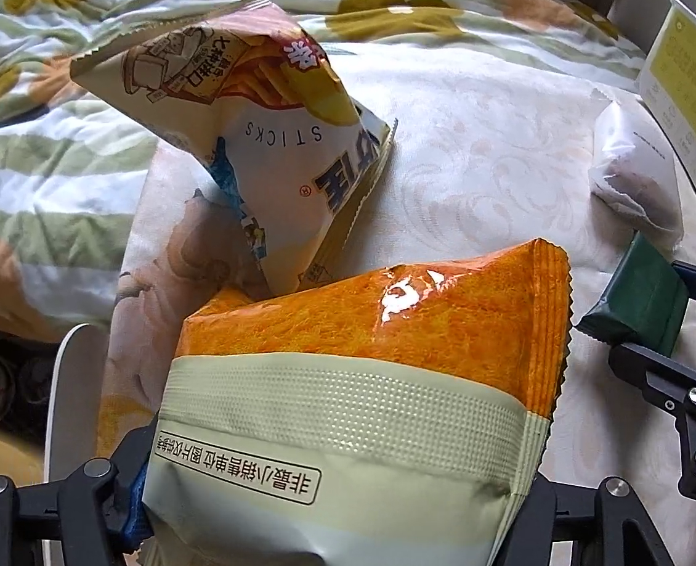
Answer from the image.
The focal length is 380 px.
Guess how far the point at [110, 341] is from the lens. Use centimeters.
roughly 12.9 centimeters
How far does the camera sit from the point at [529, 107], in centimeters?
roughly 22.3 centimeters
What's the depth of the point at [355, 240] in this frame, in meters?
roughly 0.164 meters
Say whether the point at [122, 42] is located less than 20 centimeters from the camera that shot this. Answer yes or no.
yes
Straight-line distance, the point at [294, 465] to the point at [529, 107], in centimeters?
roughly 26.3 centimeters
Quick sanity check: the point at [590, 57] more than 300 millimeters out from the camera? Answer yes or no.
yes
